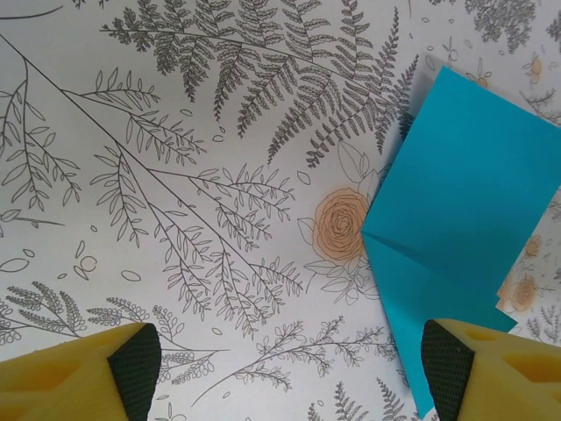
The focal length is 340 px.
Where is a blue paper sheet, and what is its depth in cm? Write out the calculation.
Position in the image: (472, 181)
Opposite edges: (399, 352), (521, 109)
Size in the image = √((521 − 399)² + (352 − 109)²) = 272 px
Actual size ≈ 15.5 cm
Depth = focal length × actual size / size in the image = 340 × 15.5 / 272 = 19.4 cm
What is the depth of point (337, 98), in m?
0.175
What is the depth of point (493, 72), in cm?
22.5
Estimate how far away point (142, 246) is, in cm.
14.2
